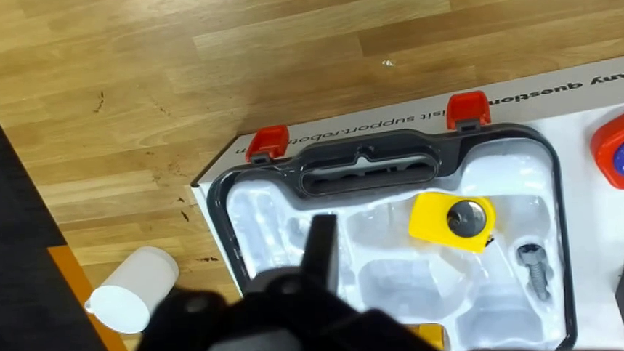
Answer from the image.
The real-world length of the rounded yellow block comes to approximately 65 mm.
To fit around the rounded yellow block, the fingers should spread 41 mm.
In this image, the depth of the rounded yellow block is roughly 413 mm.
